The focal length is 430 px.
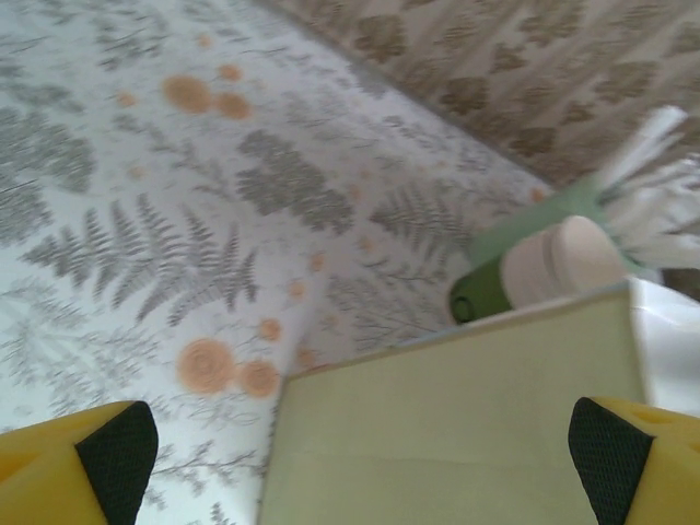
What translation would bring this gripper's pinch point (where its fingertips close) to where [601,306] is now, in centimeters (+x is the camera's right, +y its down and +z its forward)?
(7.6, -2.1, 3.9)

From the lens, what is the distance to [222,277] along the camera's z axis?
13.41 inches

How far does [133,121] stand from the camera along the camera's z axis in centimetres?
34.4

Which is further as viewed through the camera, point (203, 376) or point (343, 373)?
point (203, 376)

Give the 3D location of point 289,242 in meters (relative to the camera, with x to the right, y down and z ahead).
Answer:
(-0.058, -0.019, 0.384)

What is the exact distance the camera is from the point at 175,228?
0.333 m

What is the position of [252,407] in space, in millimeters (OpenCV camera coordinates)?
(-76, 108, 319)

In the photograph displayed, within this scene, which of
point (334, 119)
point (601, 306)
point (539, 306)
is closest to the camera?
point (601, 306)

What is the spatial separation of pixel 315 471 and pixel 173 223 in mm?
212

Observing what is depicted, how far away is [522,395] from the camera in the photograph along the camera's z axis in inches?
5.84

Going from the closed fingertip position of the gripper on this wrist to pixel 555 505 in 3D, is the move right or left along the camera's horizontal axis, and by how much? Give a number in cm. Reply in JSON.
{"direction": "right", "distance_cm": 5.9}

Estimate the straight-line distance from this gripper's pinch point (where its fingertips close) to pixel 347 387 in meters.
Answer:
0.162

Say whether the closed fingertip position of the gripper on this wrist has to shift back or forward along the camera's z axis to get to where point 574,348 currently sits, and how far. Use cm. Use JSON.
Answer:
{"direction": "forward", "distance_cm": 4.2}

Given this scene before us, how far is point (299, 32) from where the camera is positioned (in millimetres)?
482

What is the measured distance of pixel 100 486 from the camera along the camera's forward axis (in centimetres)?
7.6

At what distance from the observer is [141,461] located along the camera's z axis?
3.56 inches

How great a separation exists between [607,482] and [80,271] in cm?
31.6

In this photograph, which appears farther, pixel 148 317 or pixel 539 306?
pixel 148 317

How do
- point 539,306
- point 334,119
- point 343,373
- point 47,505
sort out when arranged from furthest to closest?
point 334,119 > point 343,373 > point 539,306 > point 47,505

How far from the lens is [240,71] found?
0.418 metres

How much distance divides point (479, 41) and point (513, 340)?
1.537 ft

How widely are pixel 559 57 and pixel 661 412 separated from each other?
553 millimetres

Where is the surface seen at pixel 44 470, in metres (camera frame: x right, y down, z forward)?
(-0.047, 0.032, 0.064)

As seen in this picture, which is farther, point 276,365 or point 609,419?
point 276,365

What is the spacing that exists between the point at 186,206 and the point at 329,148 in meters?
0.169

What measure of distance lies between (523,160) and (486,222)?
0.196m

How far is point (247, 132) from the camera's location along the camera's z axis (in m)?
0.399
